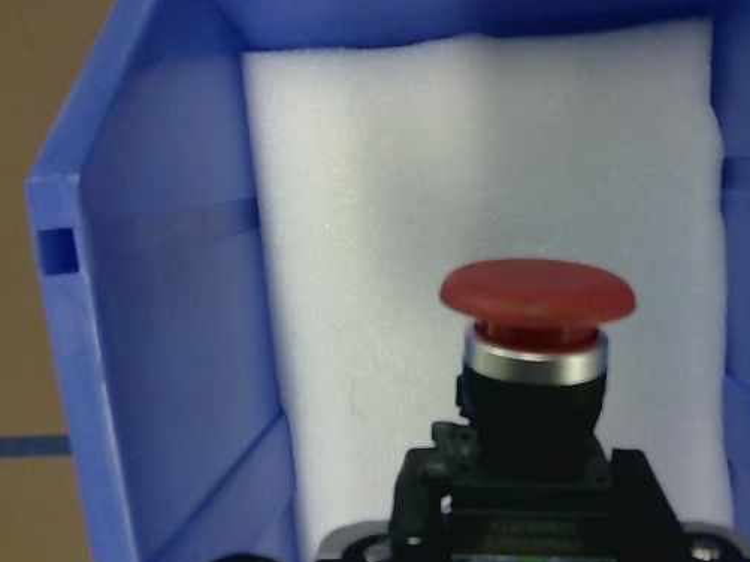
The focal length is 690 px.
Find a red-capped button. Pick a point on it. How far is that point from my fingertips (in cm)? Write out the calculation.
Where the fingertips would meet: pixel (534, 487), depth: about 16.0 cm
Red-capped button: pixel (534, 304), depth: about 12.4 cm
Forward = object depth - fingertip depth = 12.4 - 16.0 = -3.6 cm
Right of the fingertips: about -0.3 cm
Down from the fingertips: about -4.6 cm
Distance = sqrt(forward^2 + right^2 + down^2) = sqrt((-3.6)^2 + (-0.3)^2 + (-4.6)^2) = 5.8 cm
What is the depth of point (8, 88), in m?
0.281
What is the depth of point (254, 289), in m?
0.249
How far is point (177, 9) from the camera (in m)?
0.204
